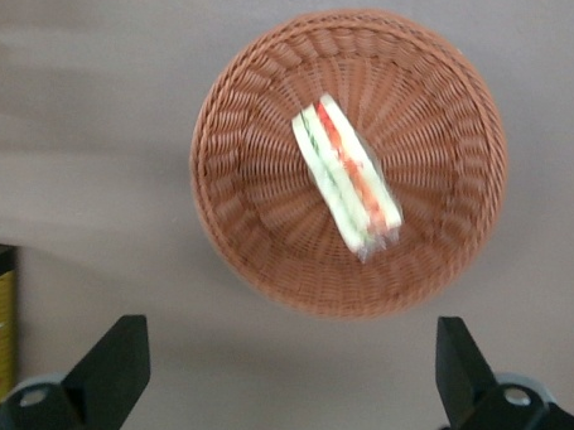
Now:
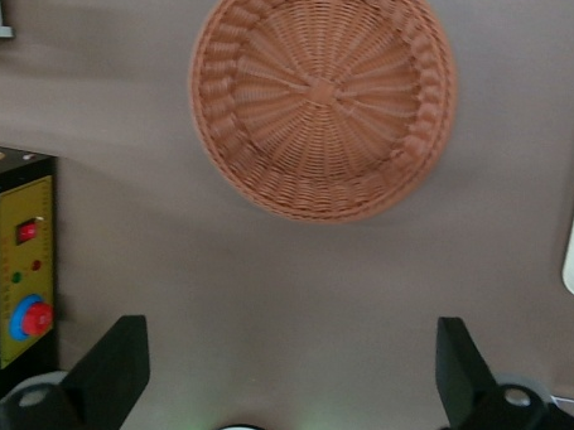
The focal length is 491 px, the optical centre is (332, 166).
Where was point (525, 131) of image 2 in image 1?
[572, 202]
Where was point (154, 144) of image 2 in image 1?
[141, 228]
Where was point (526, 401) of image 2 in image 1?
on the gripper
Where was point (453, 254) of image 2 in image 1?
[494, 340]
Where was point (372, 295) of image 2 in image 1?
[403, 391]
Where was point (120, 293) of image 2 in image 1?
hidden
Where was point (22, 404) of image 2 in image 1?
on the gripper
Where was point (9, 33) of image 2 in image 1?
out of view
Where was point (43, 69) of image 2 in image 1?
[1, 143]
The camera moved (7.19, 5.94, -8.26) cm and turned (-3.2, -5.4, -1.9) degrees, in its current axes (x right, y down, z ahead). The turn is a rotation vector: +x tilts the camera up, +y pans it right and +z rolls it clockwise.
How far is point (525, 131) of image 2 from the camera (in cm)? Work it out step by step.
Same point in image 1: (572, 202)
Lens distortion: small
Corrected for the turn = (572, 202) rotated by (3.2, 5.4, 1.9) degrees = (630, 185)
Disparity in x = 630 - 525 = 105 px
Pixels from centre = 630 - 332 = 298 px
Depth = (focal length × move right - pixels from centre × move ahead) / disparity = (491 × 7.19 - 298 × (-8.26)) / 105 = (3530.29 - (-2461.48)) / 105 = 5991.77 / 105 = 57.1 cm
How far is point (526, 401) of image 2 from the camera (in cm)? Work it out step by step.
Same point in image 1: it moves with the camera, so can't triangulate
Estimated depth ≈ 10.1 cm
